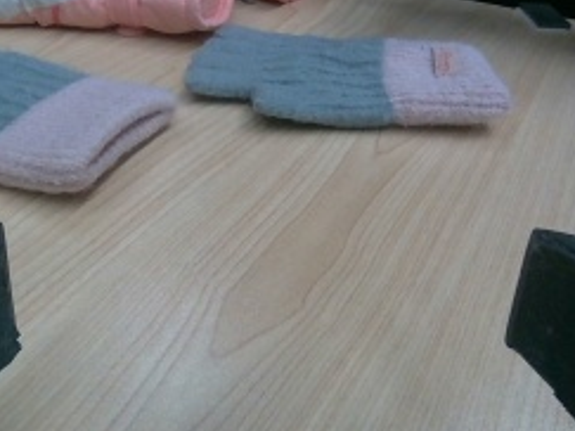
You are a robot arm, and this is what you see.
the spot at (29, 259) depth from viewpoint (centimeters): 16.7
true distance the spot at (498, 162) to the spot at (29, 259) (centimeters): 19.9
estimated depth of the spot at (140, 313) (centimeters): 15.5
the spot at (154, 129) z distance from camera (centimeters): 22.7
Euclidean distance the spot at (128, 358) to the spot at (434, 282) (centimeters): 10.3
depth gap the spot at (434, 282) vs the spot at (128, 358) (centimeters): 3.7
distance camera to the spot at (498, 162) (centimeters): 24.2
